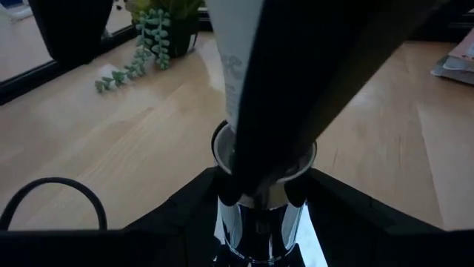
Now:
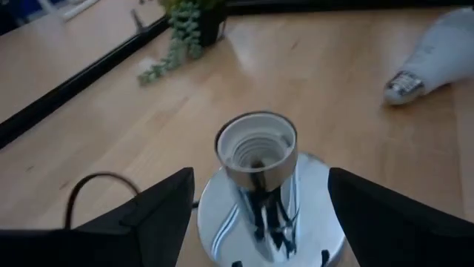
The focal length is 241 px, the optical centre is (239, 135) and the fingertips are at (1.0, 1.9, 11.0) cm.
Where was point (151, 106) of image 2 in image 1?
[109, 114]
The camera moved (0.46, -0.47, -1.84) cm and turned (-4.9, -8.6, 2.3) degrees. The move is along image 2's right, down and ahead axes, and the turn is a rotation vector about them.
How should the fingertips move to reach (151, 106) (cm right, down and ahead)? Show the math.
Match in image 1: (109, 114)
Lens distortion: small
Corrected for the turn = (109, 114) rotated by (4.9, 8.6, -2.3) degrees = (150, 99)
Disparity in y = 99 - 106 = -7 px, too small to triangulate
Depth ≈ 30.6 cm
Right of the camera = (x - centre x) × depth / focal length = (151 - 239) × 30.6 / 241 = -11.2 cm
Down from the camera = (y - centre y) × depth / focal length = (106 - 135) × 30.6 / 241 = -3.7 cm
From the fingertips = (right, down, depth) - fingertips = (-11.2, -3.7, 30.6) - (1.0, 1.9, 11.0) = (-12.2, -5.6, 19.6) cm
Would the fingertips close on that exact spot? no
